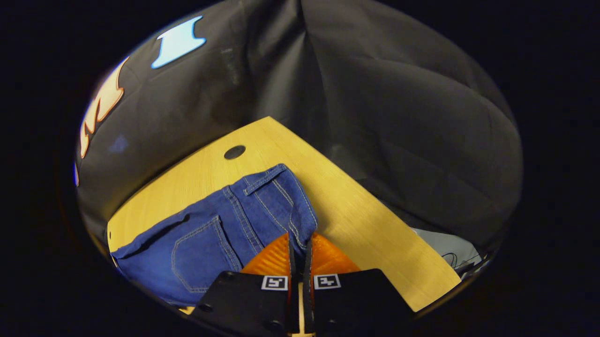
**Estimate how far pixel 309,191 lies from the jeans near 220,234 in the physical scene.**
Around 15.2 centimeters.

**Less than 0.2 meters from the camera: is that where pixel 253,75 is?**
No.

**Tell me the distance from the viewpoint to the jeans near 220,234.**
Around 17.1 centimeters.

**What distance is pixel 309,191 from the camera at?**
Around 22.4 centimeters.

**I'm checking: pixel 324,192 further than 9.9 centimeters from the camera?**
Yes.

